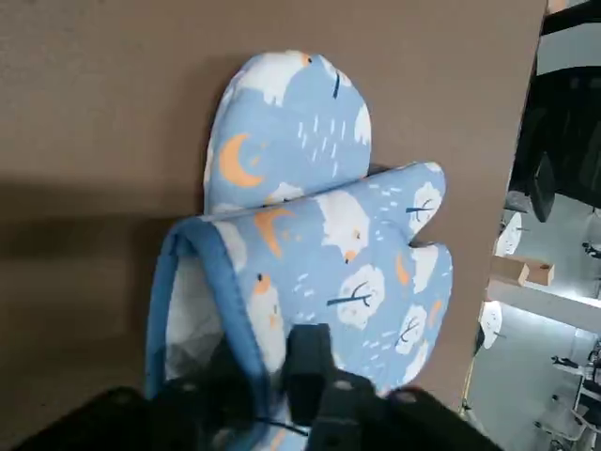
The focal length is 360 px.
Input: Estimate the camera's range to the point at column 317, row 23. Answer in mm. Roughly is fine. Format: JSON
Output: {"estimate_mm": 204}
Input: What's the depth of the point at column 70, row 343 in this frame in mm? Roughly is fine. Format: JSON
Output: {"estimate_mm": 153}
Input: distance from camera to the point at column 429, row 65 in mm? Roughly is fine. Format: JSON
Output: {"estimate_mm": 277}
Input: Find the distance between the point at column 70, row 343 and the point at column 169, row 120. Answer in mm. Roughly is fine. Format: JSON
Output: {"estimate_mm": 105}
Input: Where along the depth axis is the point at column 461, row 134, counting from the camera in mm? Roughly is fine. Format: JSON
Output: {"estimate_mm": 326}
